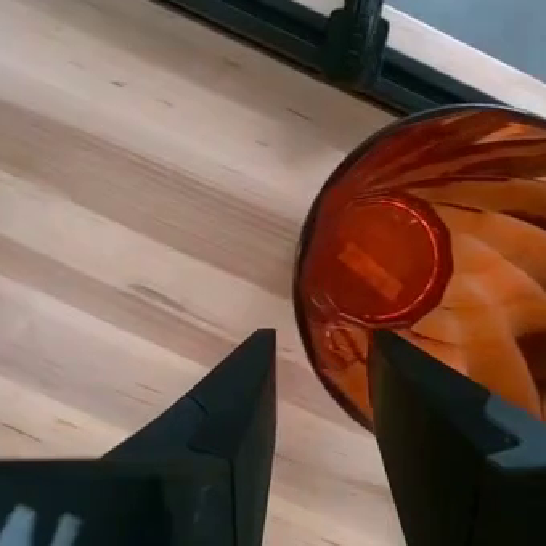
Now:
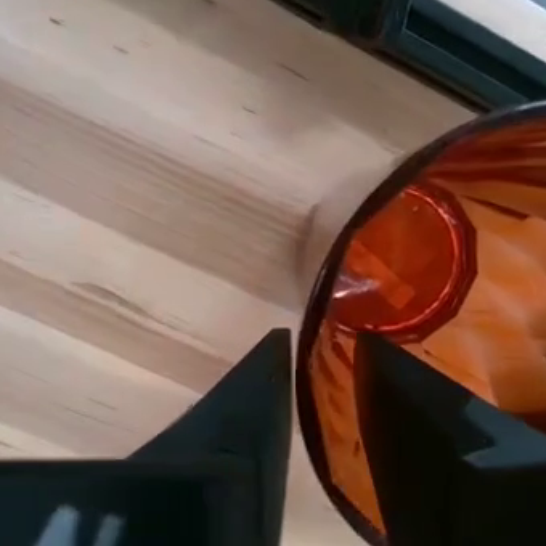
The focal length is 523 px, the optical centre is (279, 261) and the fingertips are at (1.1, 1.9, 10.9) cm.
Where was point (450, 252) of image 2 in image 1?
[430, 252]
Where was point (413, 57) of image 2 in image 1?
[388, 97]
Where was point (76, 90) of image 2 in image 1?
[131, 134]
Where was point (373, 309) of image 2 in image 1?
[369, 300]
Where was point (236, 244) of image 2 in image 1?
[254, 250]
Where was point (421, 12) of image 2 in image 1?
[395, 64]
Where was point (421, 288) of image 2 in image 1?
[407, 282]
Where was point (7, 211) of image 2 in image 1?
[76, 228]
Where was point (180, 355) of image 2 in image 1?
[211, 344]
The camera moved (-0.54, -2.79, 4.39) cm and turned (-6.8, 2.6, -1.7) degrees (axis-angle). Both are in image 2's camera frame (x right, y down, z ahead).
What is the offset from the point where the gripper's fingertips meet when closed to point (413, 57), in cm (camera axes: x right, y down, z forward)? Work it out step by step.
In image 1: (388, 97)
Lens distortion: small
With the camera's turn undone = (388, 97) rotated by (6.8, -2.6, 1.7) degrees = (374, 31)
Shift in x = 374 - 413 = -39 px
Pixels from centre = 374 - 279 = 95 px
Depth = (focal length * move right - pixels from centre * move ahead) / shift = (523 * (-0.54) - 95 * 4.39) / (-39) = (-282.42 - 417.05) / (-39) = -699.47 / (-39) = 17.9 cm
Right of the camera = (x - centre x) * depth / focal length = (413 - 279) * 17.9 / 523 = 4.6 cm
Down from the camera = (y - centre y) * depth / focal length = (57 - 261) * 17.9 / 523 = -7.0 cm
From the fingertips = (right, down, depth) - fingertips = (4.6, -7.0, 17.9) - (1.1, 1.9, 10.9) = (3.5, -8.9, 7.0) cm
Between the fingers? no
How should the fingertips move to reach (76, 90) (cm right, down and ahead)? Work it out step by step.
In image 1: (131, 134)
Lens distortion: small
With the camera's turn undone = (131, 134) rotated by (6.8, -2.6, 1.7) degrees = (104, 59)
Shift in y = 59 - 90 = -31 px
Pixels from centre = 59 - 261 = -202 px
Depth = (focal length * move down - pixels from centre * move ahead) / shift = (523 * (-2.79) - (-202) * 4.39) / (-31) = (-1459.17 - (-886.78)) / (-31) = -572.39 / (-31) = 18.5 cm
Right of the camera = (x - centre x) * depth / focal length = (76 - 279) * 18.5 / 523 = -7.2 cm
Down from the camera = (y - centre y) * depth / focal length = (90 - 261) * 18.5 / 523 = -6.0 cm
From the fingertips = (right, down, depth) - fingertips = (-7.2, -6.0, 18.5) - (1.1, 1.9, 10.9) = (-8.3, -7.9, 7.6) cm
Between the fingers? no
